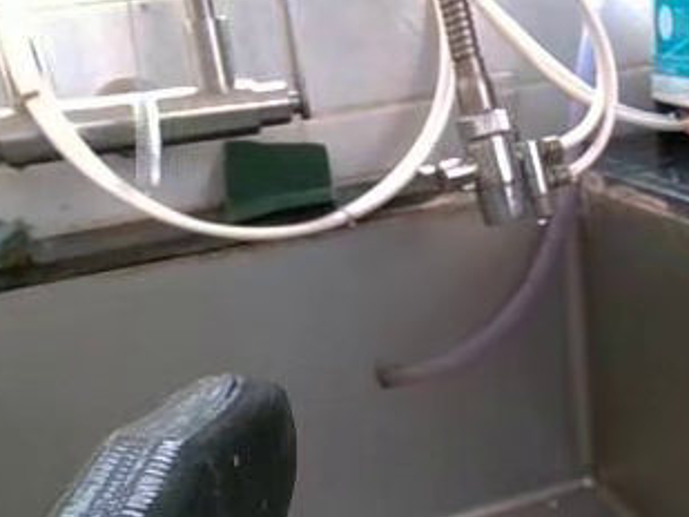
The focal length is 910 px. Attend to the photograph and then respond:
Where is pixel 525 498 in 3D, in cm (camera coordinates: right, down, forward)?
(12.0, 16.0, 57.7)

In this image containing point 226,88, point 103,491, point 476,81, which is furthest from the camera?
point 226,88

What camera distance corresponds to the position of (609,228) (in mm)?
495

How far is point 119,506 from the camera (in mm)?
68

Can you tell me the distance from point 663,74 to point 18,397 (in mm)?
409

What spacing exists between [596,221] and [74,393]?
305 millimetres

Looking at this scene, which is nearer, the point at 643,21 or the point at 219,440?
the point at 219,440

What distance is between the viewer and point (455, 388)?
0.551 meters

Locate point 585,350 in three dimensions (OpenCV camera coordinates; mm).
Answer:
(153, 58, 554)

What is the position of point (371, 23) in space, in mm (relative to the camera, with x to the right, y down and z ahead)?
(18, -138, 551)

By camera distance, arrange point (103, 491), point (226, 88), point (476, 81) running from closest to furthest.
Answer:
point (103, 491) → point (476, 81) → point (226, 88)

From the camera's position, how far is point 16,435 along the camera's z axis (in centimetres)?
50.2

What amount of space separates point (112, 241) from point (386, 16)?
0.677 ft

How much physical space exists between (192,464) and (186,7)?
45.2cm

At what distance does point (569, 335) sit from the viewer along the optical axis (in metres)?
0.557

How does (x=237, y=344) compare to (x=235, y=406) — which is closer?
(x=235, y=406)

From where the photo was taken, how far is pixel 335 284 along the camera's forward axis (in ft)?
1.708

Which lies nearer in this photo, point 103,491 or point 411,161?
point 103,491

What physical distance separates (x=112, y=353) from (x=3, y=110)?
5.24 inches

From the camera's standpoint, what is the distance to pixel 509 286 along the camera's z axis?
542 millimetres

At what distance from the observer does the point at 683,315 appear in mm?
435

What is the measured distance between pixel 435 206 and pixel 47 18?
228 millimetres

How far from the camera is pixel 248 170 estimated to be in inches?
21.43
